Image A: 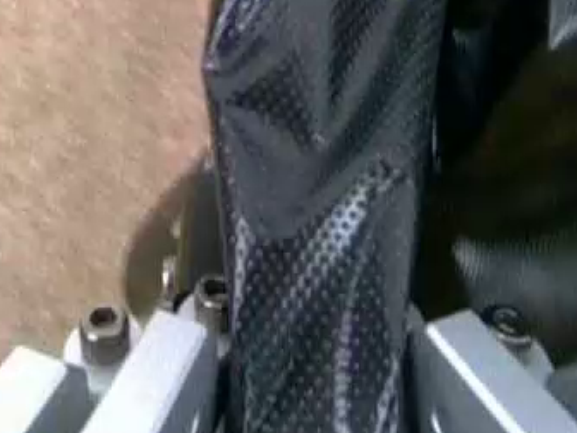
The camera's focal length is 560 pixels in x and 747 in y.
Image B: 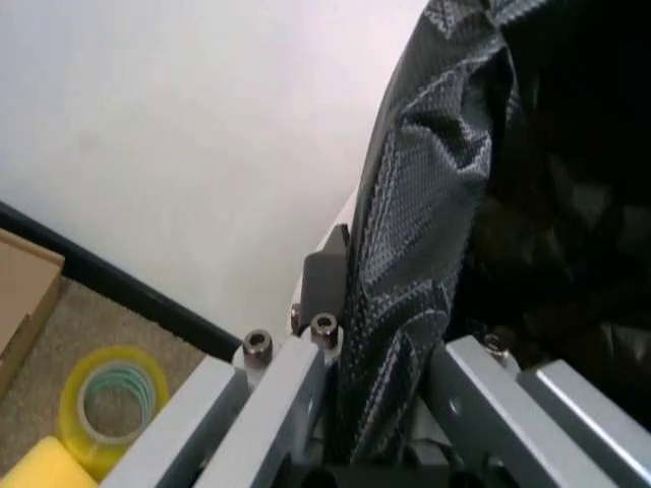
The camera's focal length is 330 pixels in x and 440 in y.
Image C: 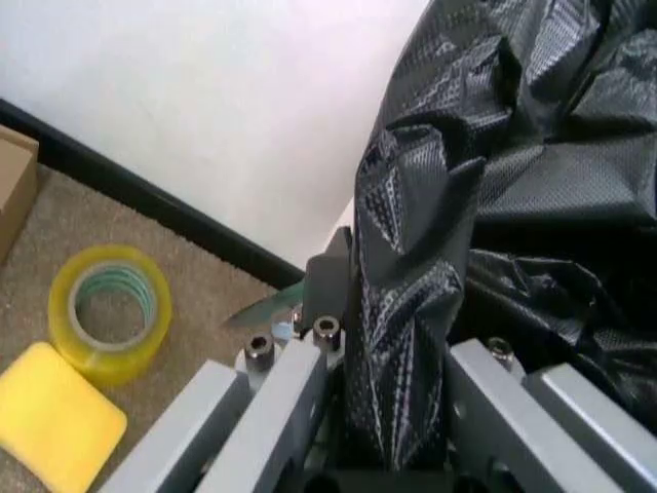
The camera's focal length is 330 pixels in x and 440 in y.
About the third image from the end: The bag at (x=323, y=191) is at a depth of 3.5 in.
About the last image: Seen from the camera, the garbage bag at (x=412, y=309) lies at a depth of 3.3 in.
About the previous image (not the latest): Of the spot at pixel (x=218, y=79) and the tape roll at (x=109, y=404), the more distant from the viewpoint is the tape roll at (x=109, y=404).
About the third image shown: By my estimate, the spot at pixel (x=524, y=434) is 2.5 in from the camera.
